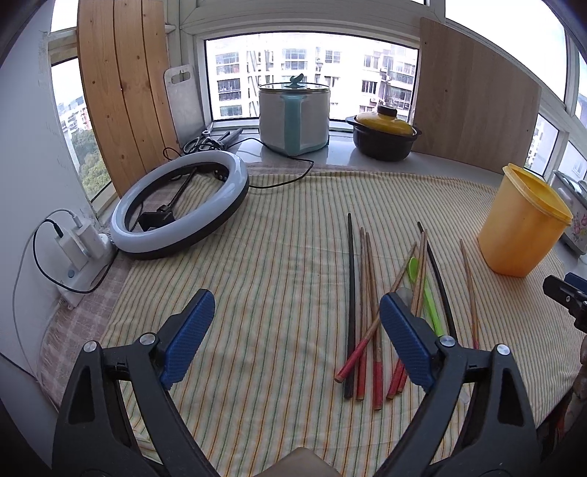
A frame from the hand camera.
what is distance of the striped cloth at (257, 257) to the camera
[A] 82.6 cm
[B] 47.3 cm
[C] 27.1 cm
[C] 27.1 cm
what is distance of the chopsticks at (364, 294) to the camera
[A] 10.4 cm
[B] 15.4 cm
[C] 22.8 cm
[C] 22.8 cm
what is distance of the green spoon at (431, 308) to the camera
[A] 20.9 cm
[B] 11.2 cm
[A] 20.9 cm
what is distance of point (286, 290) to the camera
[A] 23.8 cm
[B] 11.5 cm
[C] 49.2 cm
[A] 23.8 cm
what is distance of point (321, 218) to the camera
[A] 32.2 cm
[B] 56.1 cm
[A] 32.2 cm
